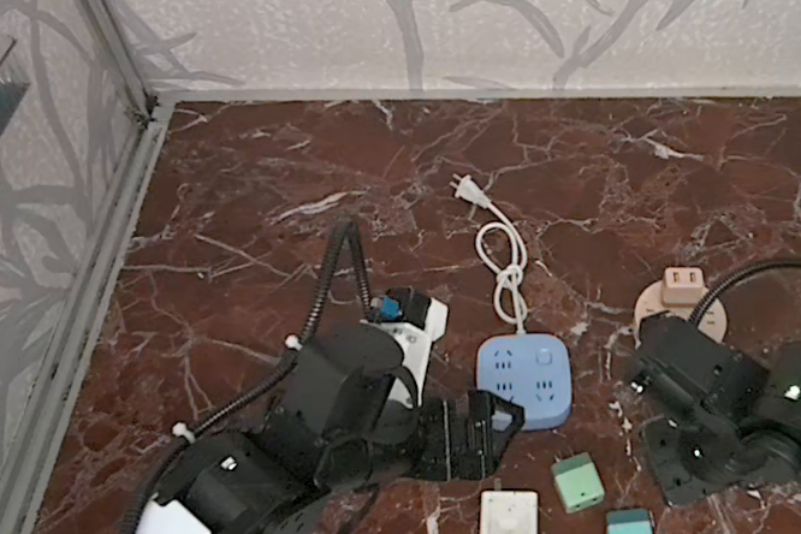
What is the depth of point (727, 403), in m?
0.601
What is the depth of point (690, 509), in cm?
87.7
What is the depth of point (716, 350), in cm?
61.8
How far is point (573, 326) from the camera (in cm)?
101.2
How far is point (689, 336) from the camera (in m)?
0.619
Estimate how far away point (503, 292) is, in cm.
102.6
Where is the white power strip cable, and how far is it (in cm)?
(502, 247), 108.1 cm
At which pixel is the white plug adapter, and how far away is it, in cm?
(509, 524), 83.9 cm
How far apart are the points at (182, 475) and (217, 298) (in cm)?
51.4
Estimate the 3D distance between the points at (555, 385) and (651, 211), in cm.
28.7
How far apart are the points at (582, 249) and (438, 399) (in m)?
0.438
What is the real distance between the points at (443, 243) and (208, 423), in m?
0.517
